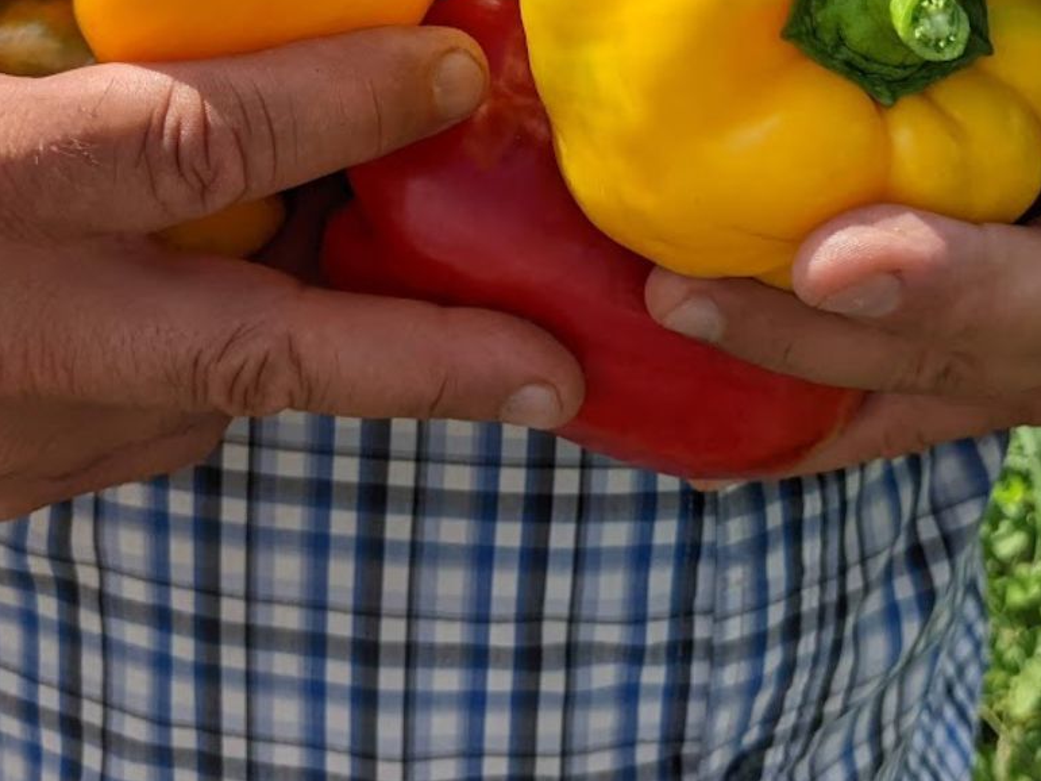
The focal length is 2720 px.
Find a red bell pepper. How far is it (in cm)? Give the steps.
Position in the image: (562, 279)
Edges: (405, 146), (775, 468)
Size in pixels = sqrt((775 - 405)^2 + (468 - 146)^2) = 490 px
Actual size: about 8.7 cm
Depth = focal length * actual size / size in pixels = 2720 * 8.7 / 490 = 48.3 cm
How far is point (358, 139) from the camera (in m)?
0.443
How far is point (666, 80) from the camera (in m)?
0.434
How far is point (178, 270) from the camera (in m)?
0.462
